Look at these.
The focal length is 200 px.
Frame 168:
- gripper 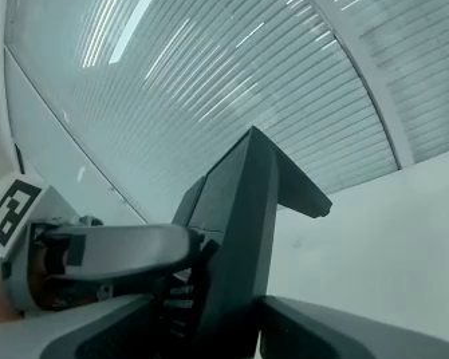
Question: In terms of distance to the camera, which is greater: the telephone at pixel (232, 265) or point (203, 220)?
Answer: Point (203, 220) is further away.

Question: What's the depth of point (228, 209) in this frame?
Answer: Depth: 11.5 centimeters.

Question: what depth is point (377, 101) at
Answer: It's about 35.8 centimeters away.

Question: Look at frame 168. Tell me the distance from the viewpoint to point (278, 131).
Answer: Point (278, 131) sits about 53.4 centimeters away.

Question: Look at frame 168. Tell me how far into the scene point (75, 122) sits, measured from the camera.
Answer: About 86.5 centimeters.

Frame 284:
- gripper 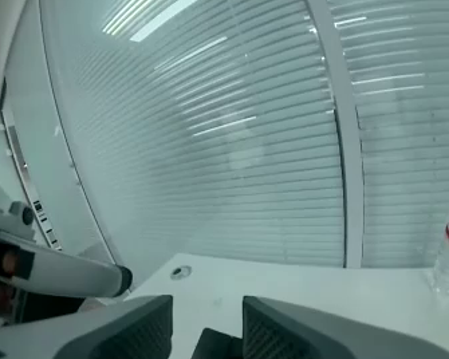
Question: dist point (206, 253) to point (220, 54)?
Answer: It's about 58.4 centimeters.

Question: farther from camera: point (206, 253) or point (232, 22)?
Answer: I'd go with point (206, 253).

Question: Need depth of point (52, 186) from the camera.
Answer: Its depth is about 107.6 centimeters.

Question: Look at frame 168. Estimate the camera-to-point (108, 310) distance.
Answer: The camera is 7.1 centimeters from point (108, 310).

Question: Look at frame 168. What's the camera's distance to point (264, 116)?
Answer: It's about 52.7 centimeters away.

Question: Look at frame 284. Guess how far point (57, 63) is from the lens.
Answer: 74.7 centimeters or so.

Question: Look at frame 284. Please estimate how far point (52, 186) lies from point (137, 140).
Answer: They're about 94.8 centimeters apart.

